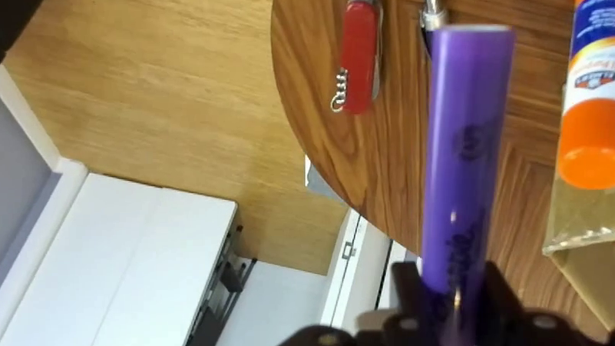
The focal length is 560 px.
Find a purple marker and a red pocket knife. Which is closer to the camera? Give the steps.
Purple marker: pixel (470, 141), depth ≈ 12.4 cm
Red pocket knife: pixel (360, 57), depth ≈ 31.9 cm
Comparison: 12.4 < 31.9
Closer: purple marker
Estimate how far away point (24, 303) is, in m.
2.29
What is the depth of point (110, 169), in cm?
259.1
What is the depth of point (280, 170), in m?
2.22
